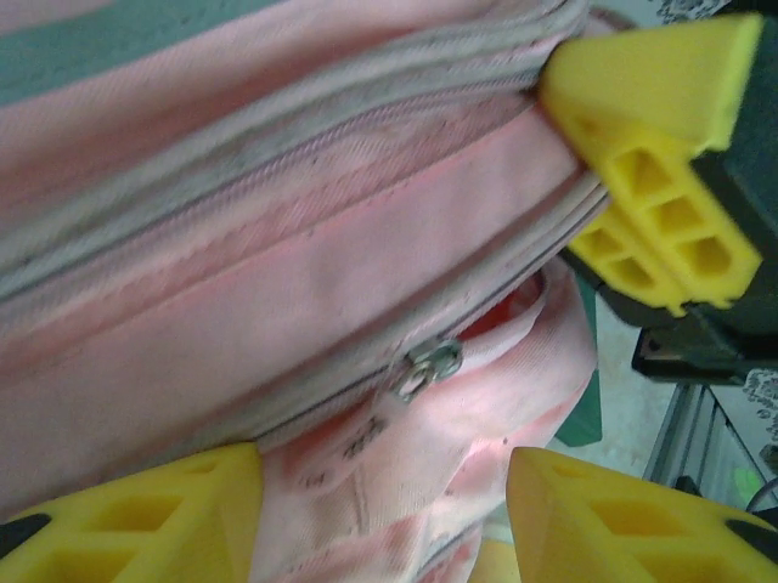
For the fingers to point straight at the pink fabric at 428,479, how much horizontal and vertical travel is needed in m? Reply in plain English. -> 0.011 meters to the right and 0.021 meters down in the tool frame.
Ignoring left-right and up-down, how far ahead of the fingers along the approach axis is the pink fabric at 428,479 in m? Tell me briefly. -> 0.018 meters ahead.
